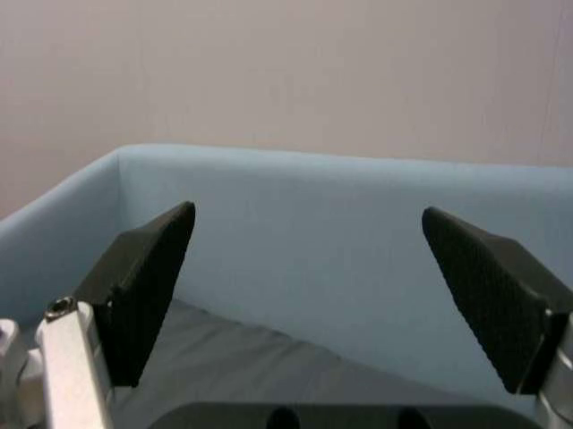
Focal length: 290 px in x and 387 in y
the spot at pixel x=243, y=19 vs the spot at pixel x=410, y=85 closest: spot at pixel x=410, y=85
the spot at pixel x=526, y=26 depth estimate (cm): 59.9
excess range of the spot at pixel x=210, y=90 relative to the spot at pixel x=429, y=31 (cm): 24.9
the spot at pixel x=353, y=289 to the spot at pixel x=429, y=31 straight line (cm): 48.7
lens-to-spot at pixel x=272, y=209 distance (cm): 77.7
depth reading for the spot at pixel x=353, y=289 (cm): 71.9
